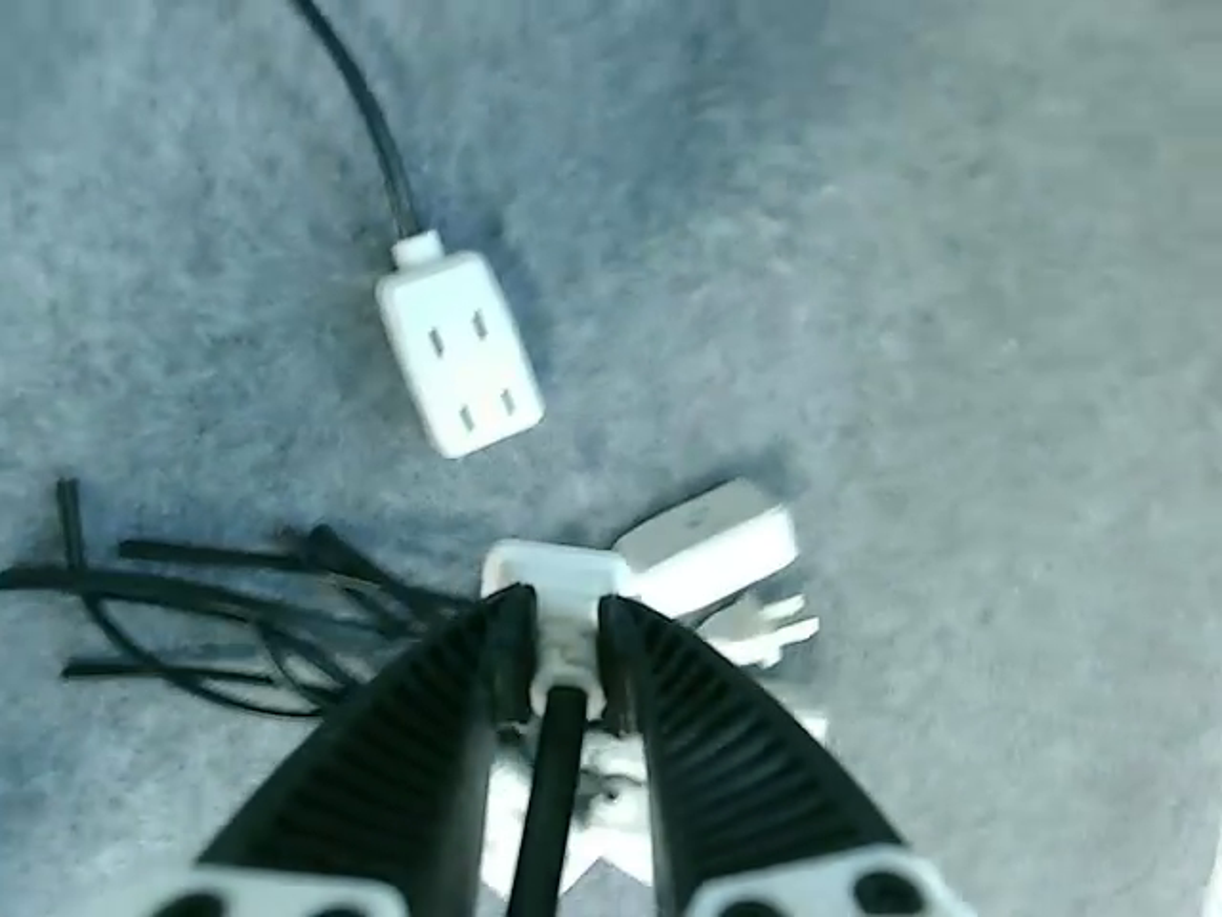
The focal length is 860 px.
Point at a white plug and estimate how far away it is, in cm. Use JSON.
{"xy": [451, 329], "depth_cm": 21.4}
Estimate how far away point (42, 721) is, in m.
0.228
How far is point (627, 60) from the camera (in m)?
0.237
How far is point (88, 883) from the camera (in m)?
0.241
